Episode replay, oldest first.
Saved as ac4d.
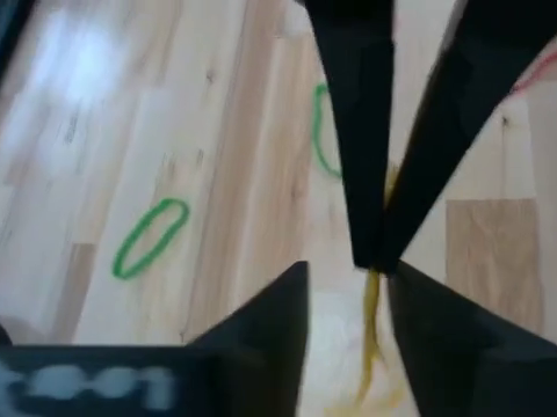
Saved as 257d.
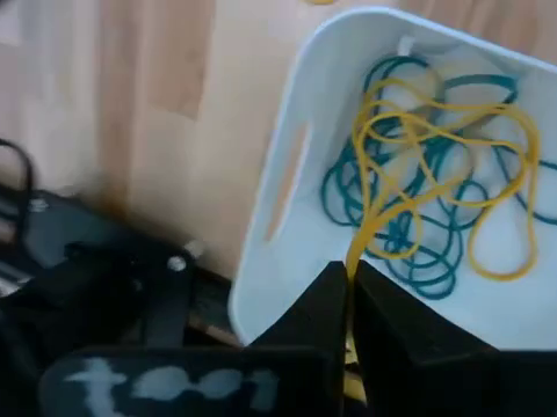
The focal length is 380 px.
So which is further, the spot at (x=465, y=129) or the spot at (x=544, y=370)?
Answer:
spot at (x=465, y=129)
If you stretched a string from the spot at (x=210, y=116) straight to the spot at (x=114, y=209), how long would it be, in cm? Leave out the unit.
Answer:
10.7
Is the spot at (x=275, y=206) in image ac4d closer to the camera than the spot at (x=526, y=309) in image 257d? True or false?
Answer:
False.
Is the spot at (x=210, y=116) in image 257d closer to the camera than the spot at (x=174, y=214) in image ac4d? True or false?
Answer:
True.
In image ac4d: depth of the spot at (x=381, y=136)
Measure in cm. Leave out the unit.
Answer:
7.6
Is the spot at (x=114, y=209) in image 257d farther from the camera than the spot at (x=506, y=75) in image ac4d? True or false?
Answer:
True.
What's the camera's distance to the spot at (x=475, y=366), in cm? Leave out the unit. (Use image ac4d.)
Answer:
5.8
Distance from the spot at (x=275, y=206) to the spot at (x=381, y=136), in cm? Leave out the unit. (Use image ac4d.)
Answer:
18.5
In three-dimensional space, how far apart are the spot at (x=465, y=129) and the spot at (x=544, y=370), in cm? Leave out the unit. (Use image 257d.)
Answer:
15.9
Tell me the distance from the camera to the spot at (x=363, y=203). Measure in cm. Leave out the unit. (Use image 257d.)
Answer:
19.8
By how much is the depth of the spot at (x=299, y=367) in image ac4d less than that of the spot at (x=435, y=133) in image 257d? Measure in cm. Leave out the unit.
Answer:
8.7
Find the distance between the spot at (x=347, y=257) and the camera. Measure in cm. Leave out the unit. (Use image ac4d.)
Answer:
22.4
